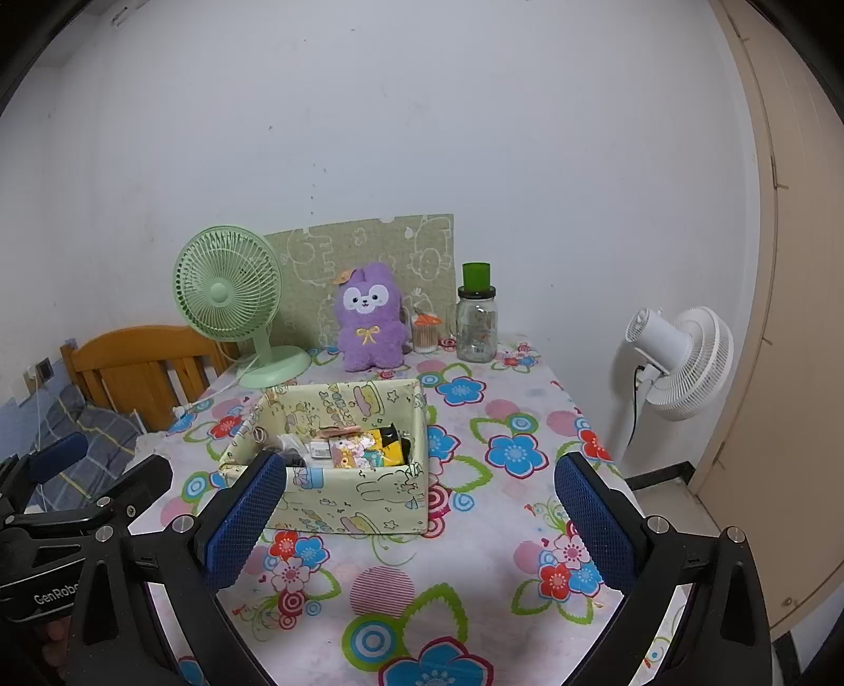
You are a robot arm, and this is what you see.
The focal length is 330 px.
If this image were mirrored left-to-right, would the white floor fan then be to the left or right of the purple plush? left
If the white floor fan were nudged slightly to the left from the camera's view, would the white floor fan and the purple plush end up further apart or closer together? closer together
